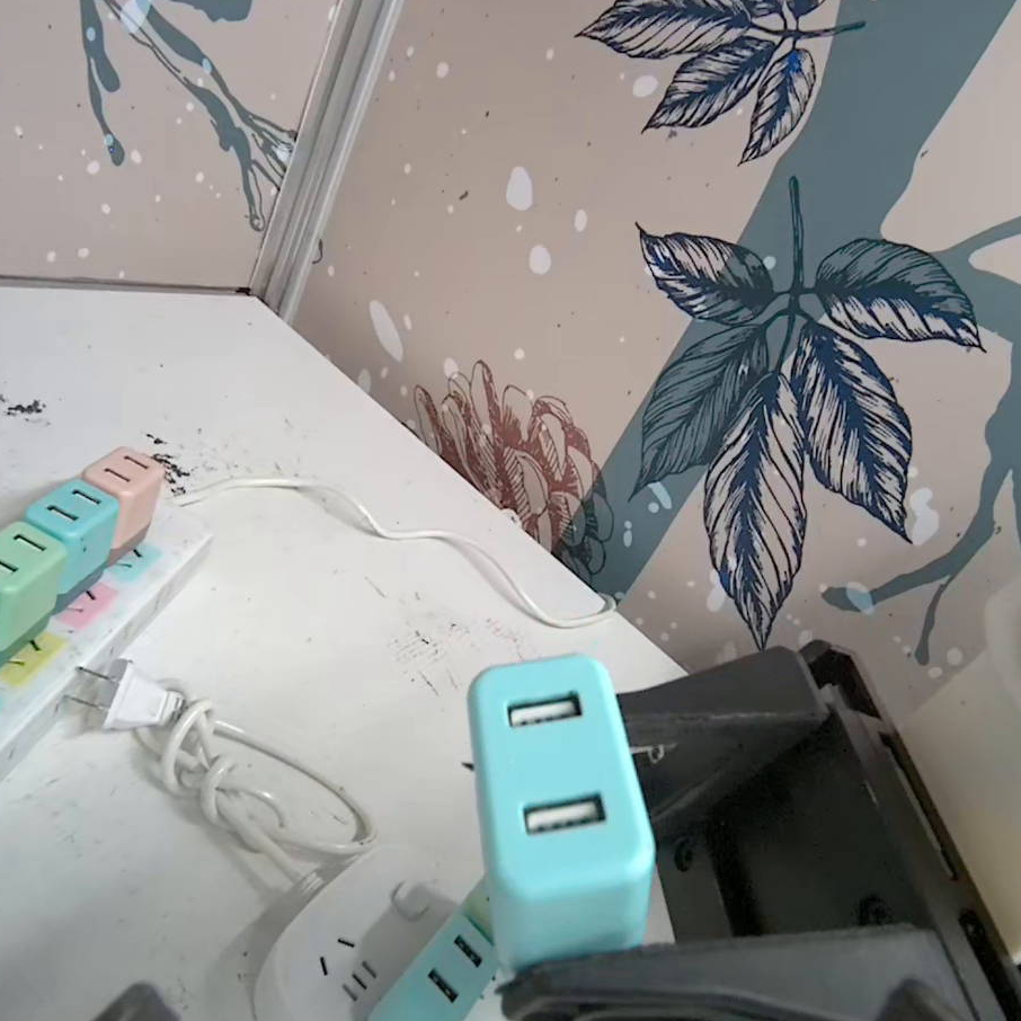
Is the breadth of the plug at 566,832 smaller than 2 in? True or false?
True
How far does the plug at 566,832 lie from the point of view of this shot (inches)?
Around 4.6 in
